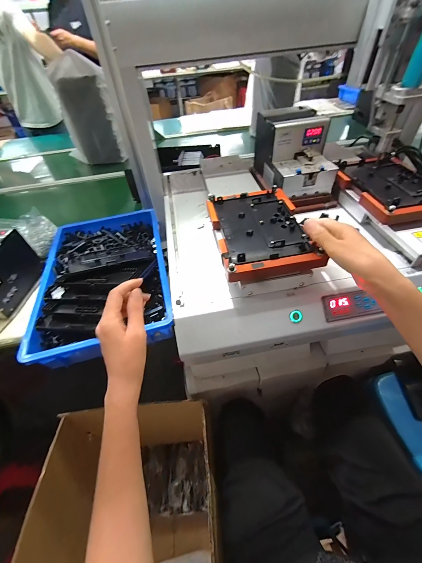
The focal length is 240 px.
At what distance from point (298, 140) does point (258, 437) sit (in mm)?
671

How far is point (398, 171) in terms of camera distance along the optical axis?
1.677ft

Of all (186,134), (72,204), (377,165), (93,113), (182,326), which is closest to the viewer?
(182,326)

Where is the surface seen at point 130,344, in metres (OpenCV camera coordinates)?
(-0.103, 0.080, 0.305)

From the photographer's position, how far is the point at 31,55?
4.128 feet

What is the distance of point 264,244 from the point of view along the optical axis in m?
0.392

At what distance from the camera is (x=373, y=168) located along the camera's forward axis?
526 mm

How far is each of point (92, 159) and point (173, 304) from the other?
117.5cm

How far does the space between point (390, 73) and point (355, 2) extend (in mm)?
371

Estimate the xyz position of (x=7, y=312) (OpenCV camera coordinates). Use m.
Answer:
(-0.493, 0.074, 0.579)

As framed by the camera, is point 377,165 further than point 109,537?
Yes

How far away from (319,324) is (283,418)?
26.72 inches

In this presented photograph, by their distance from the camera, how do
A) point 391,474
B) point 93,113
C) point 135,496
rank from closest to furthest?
1. point 135,496
2. point 391,474
3. point 93,113

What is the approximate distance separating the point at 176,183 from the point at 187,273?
14.35 inches

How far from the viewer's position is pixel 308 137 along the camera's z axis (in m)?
0.528

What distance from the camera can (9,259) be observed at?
0.586m

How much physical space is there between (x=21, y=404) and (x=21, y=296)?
1.530ft

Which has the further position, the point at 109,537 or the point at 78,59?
the point at 78,59

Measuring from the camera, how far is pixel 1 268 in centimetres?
56.5

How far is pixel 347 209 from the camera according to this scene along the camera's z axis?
0.529 metres

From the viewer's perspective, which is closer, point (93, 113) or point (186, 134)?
point (93, 113)

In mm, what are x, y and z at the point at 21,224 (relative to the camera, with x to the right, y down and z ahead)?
(-525, -157, 663)

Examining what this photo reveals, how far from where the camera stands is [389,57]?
416 millimetres
